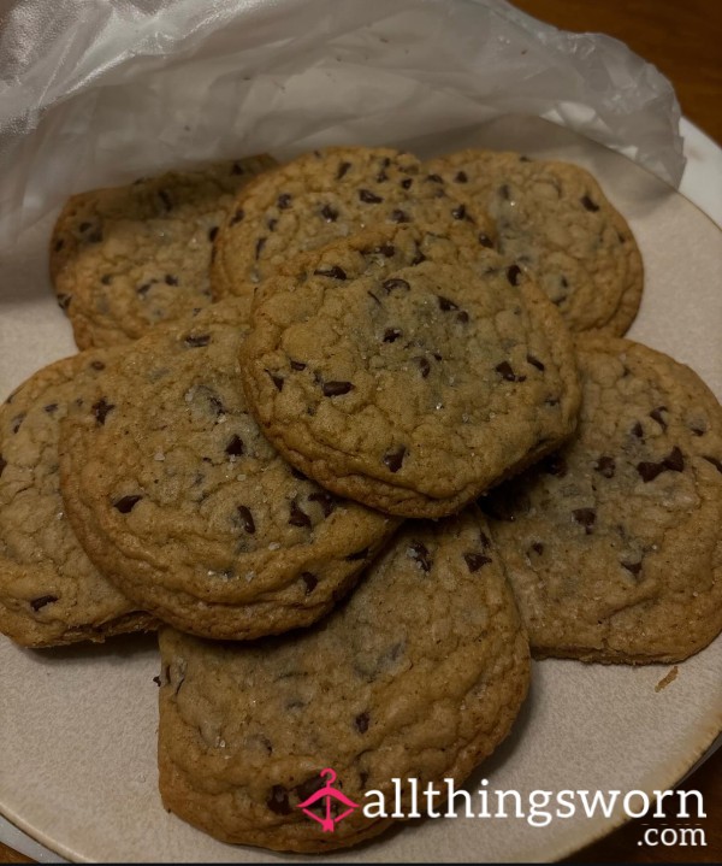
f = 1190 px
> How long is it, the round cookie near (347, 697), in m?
0.09 meters
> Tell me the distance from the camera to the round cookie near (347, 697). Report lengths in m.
0.27 meters
